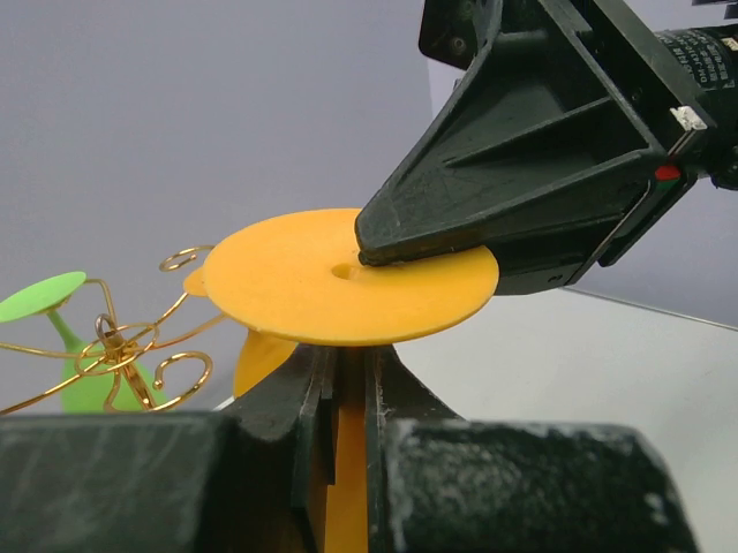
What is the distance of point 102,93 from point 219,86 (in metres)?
0.157

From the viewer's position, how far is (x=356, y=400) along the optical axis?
109 mm

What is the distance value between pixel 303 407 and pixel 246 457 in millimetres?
41

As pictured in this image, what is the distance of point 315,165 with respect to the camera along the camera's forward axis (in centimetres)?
79.8

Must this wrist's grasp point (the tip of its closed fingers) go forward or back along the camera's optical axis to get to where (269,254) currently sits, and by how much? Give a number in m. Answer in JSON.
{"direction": "back", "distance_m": 0.031}

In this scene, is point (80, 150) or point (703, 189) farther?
point (703, 189)

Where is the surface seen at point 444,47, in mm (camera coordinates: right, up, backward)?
(33, 110, -212)

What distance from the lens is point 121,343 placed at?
316 mm

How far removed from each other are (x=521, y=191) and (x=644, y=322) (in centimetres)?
75.3

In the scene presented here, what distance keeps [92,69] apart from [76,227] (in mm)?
192

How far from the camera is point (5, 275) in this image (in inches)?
20.63

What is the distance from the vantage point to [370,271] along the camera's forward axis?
4.38 inches

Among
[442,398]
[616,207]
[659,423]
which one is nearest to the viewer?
[616,207]

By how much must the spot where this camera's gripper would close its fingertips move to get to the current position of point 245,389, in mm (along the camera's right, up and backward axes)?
(-98, -70, -208)

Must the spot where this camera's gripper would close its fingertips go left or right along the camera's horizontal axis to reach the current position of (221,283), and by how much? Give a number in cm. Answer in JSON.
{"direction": "left", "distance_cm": 3.1}

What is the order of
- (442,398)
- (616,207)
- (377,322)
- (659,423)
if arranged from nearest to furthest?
1. (377,322)
2. (616,207)
3. (659,423)
4. (442,398)

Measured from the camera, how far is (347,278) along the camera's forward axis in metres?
0.114

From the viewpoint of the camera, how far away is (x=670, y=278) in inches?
30.46

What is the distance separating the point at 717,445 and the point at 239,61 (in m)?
0.804

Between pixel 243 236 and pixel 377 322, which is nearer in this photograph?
pixel 377 322

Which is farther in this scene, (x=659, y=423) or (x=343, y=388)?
(x=659, y=423)

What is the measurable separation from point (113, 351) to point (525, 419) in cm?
50.3

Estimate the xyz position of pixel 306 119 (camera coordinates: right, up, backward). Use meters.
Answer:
(-0.115, 0.273, -0.761)

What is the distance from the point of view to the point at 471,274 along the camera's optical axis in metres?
0.108

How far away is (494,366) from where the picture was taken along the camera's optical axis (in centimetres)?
70.9

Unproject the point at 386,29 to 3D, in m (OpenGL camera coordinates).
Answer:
(0.024, 0.470, -0.836)

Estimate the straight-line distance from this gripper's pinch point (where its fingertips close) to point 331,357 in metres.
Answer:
0.042
